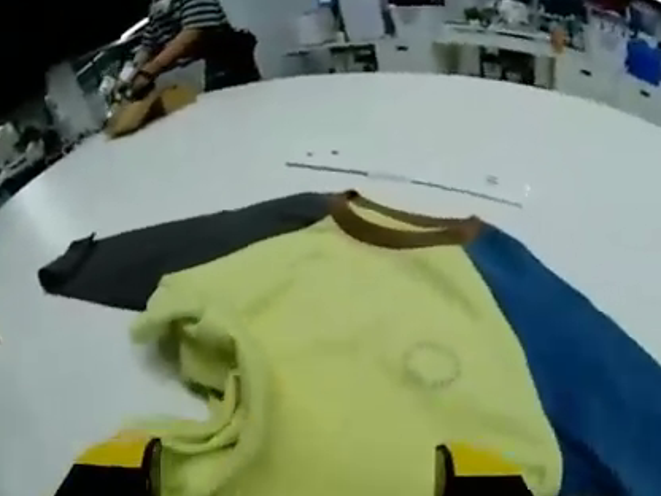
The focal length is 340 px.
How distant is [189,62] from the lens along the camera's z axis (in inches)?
47.36

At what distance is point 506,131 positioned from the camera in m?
0.43

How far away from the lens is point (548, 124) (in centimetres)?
45.2

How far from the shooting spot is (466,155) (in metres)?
0.38

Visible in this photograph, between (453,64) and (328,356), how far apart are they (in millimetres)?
2717

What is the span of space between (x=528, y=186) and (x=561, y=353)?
0.21 meters

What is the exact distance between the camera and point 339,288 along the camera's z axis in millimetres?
236

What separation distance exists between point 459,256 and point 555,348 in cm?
9.5

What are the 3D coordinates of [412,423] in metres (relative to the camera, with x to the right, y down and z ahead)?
(0.044, 0.088, 0.152)

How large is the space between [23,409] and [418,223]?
0.39 meters

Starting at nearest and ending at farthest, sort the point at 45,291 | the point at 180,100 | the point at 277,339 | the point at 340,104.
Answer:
the point at 277,339 < the point at 45,291 < the point at 340,104 < the point at 180,100

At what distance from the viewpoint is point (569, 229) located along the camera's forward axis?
25.2cm

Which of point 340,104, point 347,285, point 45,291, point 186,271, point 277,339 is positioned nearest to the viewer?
point 277,339

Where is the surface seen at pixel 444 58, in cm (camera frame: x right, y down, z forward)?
(82.5, -134.6, 201.2)

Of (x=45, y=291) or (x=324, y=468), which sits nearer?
(x=324, y=468)

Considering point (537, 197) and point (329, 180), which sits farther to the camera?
point (329, 180)

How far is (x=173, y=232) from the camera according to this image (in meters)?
0.35

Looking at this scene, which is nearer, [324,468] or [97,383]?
[324,468]

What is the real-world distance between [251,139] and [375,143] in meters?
0.23

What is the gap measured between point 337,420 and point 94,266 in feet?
1.13

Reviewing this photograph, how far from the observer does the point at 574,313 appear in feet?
0.60

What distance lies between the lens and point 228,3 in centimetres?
191.6

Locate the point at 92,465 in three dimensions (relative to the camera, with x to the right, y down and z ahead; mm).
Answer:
(-68, 62, 65)
